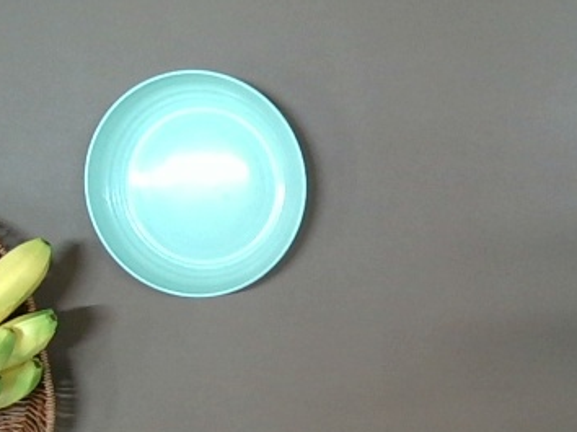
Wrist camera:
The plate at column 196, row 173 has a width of 7.8 inches.
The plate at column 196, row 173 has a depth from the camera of 22.5 inches.
